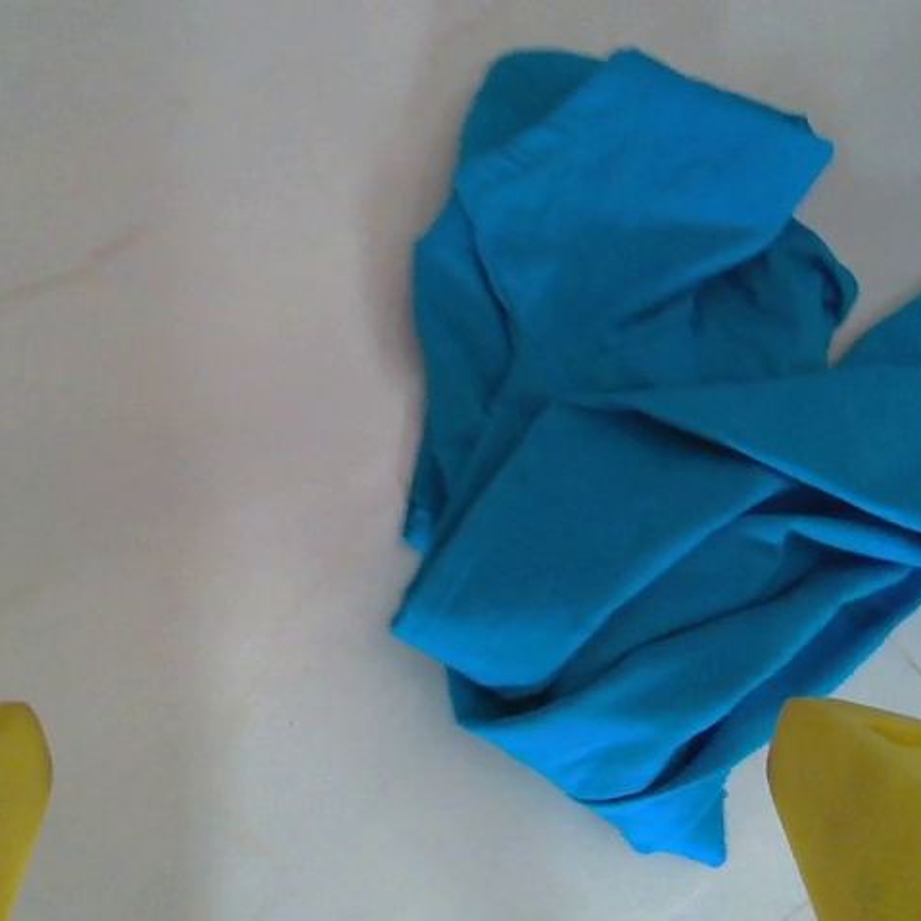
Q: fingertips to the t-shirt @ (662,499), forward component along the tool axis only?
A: Close to 5.9 inches.
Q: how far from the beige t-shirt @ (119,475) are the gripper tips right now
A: I don't see the beige t-shirt anywhere in the frame.
